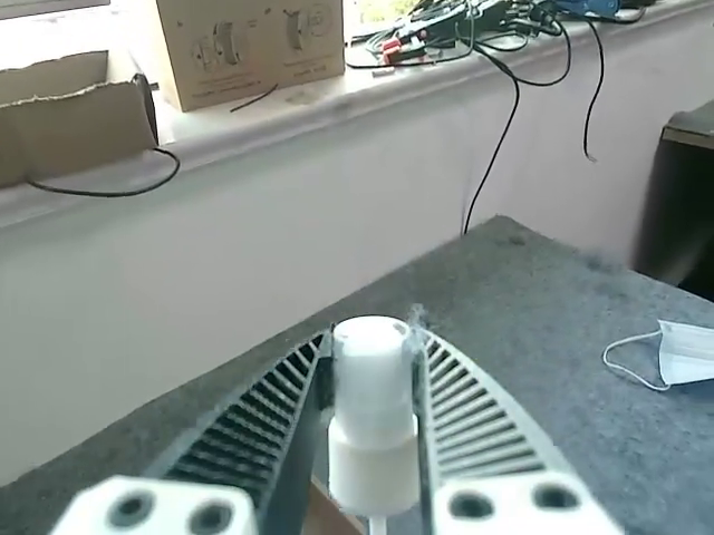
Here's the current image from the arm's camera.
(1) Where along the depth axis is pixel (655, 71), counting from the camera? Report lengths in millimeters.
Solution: Around 914 millimeters
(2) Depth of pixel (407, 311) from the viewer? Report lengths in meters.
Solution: Around 0.626 meters
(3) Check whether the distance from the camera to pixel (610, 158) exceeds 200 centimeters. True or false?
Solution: False
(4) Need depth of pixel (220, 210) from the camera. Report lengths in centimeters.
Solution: Around 48.6 centimeters
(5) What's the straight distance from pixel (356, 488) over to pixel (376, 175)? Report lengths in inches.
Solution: Around 19.6 inches
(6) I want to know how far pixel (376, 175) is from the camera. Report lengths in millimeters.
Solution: Around 599 millimeters
